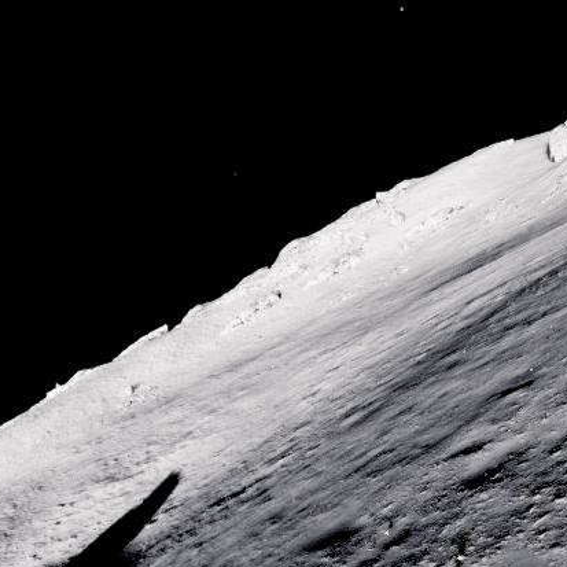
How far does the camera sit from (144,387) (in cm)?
6556

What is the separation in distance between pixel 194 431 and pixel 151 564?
2287 cm

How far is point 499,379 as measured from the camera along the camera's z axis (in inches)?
363

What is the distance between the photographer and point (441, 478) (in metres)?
6.39

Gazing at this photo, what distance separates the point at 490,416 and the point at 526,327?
5594mm

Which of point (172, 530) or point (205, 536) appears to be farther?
point (172, 530)

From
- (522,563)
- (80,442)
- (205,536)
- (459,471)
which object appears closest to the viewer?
(522,563)

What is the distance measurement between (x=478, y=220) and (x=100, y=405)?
59778 millimetres

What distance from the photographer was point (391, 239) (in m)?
73.1

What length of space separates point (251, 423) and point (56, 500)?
20571 mm

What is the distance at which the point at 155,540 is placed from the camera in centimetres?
1902

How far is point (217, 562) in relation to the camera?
31.1 feet

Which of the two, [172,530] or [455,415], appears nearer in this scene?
[455,415]

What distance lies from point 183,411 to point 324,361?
19452mm

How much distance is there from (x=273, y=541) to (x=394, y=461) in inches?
107

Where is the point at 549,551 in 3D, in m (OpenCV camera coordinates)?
(2.15, 2.20, 3.81)

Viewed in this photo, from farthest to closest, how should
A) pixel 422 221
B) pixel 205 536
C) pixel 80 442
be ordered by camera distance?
pixel 422 221 → pixel 80 442 → pixel 205 536

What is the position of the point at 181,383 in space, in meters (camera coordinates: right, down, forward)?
(-14.91, 14.61, 62.26)

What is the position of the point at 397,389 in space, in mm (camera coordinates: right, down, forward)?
(3687, 3530, 14950)

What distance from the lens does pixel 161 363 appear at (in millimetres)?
72544

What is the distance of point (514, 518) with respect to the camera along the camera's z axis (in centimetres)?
454

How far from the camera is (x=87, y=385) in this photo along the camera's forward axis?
75.3m

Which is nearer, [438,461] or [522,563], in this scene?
[522,563]
